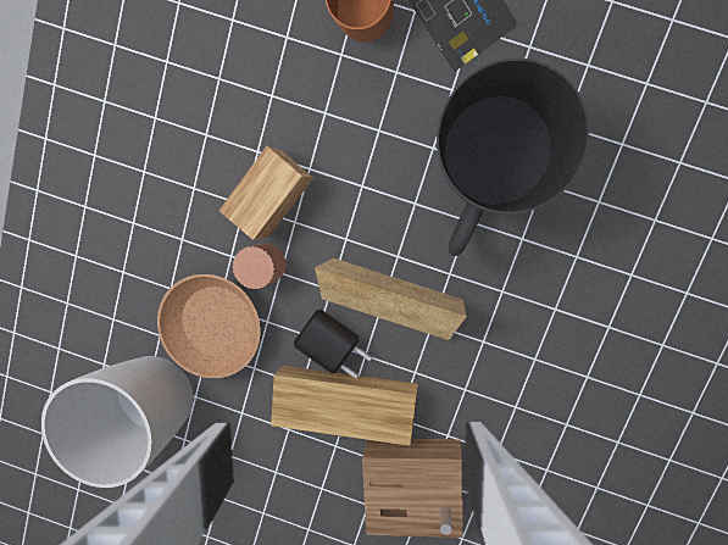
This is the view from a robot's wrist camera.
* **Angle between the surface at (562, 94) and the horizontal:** 89°
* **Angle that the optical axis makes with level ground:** 78°
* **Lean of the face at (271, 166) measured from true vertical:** 90°
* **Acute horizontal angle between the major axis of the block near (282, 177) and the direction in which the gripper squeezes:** 50°
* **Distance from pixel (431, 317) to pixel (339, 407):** 107 millimetres
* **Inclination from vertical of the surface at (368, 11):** 90°
